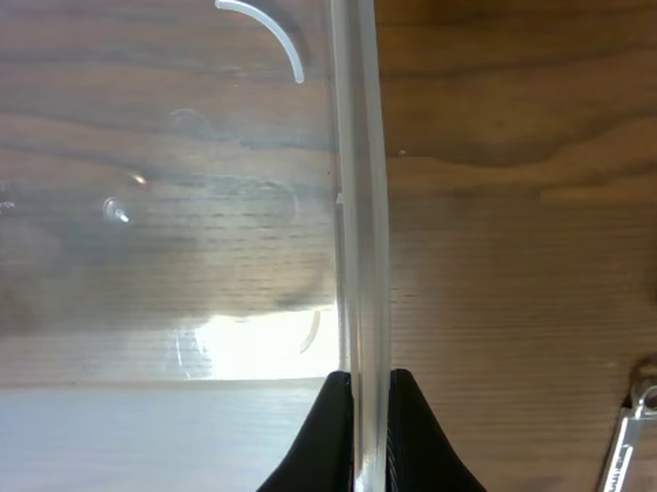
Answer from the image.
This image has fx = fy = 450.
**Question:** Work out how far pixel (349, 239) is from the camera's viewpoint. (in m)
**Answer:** Estimated at 0.195m.

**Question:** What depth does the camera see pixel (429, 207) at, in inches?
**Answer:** Estimated at 7.4in.

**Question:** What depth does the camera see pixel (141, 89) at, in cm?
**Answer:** Estimated at 17.2cm.

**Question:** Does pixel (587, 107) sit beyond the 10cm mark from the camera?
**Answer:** yes

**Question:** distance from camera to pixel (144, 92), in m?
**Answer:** 0.172m, roughly.

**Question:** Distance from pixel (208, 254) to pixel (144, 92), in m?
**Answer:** approx 0.071m

